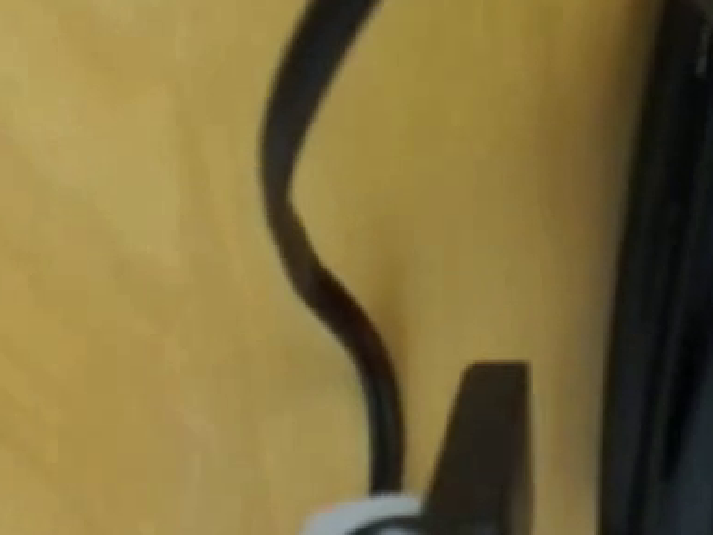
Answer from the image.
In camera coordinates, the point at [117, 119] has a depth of 191 mm.
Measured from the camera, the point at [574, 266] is 188 mm away.
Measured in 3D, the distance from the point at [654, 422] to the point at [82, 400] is 91 mm.
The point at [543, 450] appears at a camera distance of 203 mm.
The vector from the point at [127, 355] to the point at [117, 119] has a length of 37 mm.
